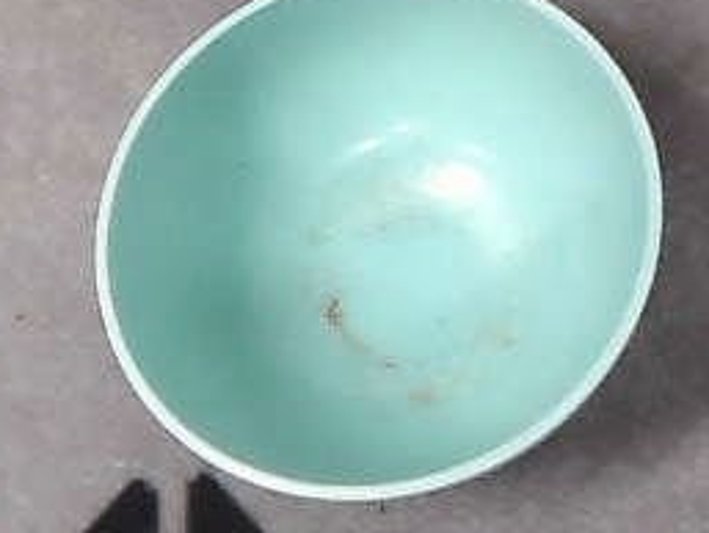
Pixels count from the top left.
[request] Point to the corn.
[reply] This photo doesn't show any corn.
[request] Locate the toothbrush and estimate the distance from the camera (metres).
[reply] I can't spot any toothbrush.
